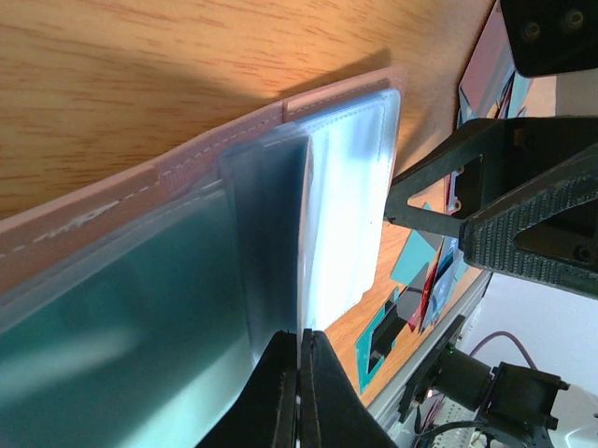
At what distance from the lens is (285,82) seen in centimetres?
9.8

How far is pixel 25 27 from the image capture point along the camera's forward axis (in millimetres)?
53

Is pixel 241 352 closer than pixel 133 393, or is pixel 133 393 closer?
pixel 133 393

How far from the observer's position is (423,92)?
0.169m

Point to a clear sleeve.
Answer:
(271,232)

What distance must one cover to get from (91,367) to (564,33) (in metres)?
0.202

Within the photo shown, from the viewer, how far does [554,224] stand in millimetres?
166

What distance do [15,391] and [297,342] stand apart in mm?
56

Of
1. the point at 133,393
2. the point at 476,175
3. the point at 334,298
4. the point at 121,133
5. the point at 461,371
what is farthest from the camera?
the point at 461,371

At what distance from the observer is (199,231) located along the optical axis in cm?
8.9

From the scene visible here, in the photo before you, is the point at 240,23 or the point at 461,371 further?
the point at 461,371

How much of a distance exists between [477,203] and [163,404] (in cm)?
16.8

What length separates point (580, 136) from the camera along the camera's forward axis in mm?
152

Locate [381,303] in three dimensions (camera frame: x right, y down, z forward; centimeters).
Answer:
(5.6, 5.4, 23.7)

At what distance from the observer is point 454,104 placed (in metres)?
0.206

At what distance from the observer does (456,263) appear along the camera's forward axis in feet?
1.139

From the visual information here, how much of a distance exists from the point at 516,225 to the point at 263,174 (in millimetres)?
81

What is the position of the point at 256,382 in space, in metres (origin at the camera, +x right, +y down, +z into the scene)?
(-0.007, 0.029, 0.066)
